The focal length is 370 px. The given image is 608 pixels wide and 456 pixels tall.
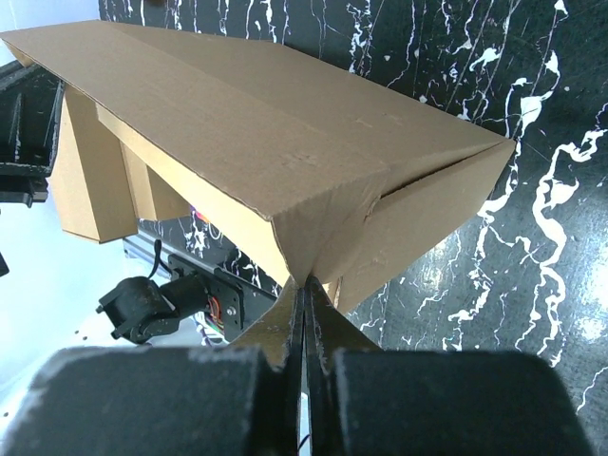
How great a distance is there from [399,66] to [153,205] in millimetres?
391

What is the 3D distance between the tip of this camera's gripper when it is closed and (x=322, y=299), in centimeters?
3.8

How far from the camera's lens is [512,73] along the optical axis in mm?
257

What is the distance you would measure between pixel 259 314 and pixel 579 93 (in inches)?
10.12

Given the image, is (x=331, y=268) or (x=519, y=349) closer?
(x=331, y=268)

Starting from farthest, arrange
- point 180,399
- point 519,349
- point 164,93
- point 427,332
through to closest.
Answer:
point 427,332
point 519,349
point 164,93
point 180,399

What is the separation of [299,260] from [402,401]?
0.092 meters

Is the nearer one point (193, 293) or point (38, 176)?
point (38, 176)

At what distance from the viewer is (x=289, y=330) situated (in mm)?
88

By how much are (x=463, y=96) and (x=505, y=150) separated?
0.211ft

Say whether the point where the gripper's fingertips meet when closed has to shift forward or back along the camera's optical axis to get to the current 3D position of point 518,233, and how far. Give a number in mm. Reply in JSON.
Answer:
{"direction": "forward", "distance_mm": 132}

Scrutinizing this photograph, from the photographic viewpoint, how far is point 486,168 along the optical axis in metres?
0.231

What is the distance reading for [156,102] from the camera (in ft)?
0.543

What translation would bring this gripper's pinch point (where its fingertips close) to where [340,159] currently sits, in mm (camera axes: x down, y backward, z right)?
(-47, 6, 14)

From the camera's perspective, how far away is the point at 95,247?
0.771m

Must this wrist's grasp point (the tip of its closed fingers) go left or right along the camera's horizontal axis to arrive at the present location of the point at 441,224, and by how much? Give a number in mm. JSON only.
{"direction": "right", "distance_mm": 81}

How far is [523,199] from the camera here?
0.893 ft

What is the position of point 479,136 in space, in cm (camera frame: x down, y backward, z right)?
(-6.0, -23.2, 10.8)

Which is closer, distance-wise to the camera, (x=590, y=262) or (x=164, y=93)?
(x=164, y=93)

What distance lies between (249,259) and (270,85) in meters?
0.336

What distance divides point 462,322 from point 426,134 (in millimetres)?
199

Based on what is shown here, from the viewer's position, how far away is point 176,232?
2.094 ft

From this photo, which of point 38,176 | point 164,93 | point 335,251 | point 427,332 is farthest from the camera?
point 427,332

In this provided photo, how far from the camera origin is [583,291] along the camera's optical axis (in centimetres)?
26.2

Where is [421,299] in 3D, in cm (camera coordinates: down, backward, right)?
(6.4, -35.2, 10.8)

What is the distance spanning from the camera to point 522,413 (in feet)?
0.098

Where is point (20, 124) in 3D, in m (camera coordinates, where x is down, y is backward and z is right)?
(-0.075, -0.257, -0.201)
